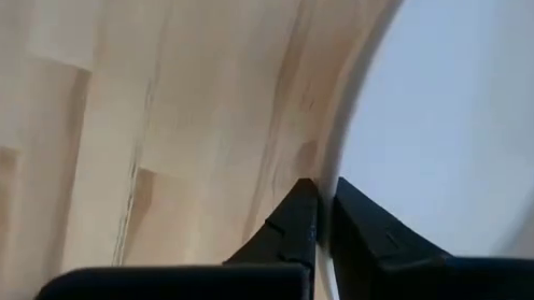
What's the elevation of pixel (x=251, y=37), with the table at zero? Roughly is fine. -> Approximately 0 cm
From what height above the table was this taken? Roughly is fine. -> Approximately 23 cm
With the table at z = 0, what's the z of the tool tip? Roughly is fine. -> Approximately 12 cm
